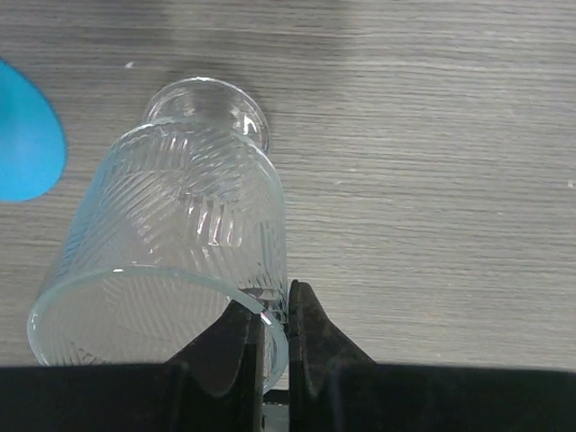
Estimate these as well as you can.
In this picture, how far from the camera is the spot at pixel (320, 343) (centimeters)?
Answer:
I'd estimate 9.1 cm.
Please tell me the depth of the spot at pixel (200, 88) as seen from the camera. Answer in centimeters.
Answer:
About 19.5 cm from the camera.
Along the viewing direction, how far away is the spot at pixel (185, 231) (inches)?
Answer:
The spot at pixel (185, 231) sits about 4.5 in away.
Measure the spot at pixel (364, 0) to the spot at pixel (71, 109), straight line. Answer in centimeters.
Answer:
Approximately 13.1 cm.
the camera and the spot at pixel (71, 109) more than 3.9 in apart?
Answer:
yes
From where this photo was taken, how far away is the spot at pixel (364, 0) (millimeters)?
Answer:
It's 177 mm away.
